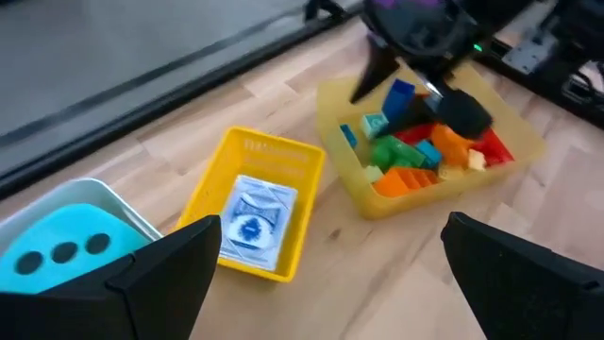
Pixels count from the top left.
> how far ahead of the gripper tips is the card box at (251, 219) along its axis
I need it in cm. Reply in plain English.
To be level with the card box at (251, 219), the gripper must still advance 17.2 cm.
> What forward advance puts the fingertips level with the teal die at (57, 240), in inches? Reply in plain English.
Only counting the approach direction, the teal die at (57, 240) is forward of the fingertip plane by 3.8 in.
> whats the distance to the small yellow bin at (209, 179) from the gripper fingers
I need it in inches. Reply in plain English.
The separation between the fingertips and the small yellow bin at (209, 179) measures 9.0 in.
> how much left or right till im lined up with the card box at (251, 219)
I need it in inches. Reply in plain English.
I need to move sideways to line up with the card box at (251, 219), and the move is 2.5 in to the left.
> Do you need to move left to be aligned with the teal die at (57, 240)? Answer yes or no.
yes
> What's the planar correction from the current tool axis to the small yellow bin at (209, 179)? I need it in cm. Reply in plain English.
The in-plane displacement from the gripper axis to the small yellow bin at (209, 179) amounts to 10.7 cm to the left and 5.8 cm down.
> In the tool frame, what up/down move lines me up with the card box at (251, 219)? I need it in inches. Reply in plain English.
The up/down move of the end effector in its own frame that lines it up with the card box at (251, 219) is 3.6 in down.
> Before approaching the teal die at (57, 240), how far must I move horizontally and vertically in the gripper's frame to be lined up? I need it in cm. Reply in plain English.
The alignment correction needed for the teal die at (57, 240) in the gripper frame is 19.5 cm to the left and 6.9 cm down.
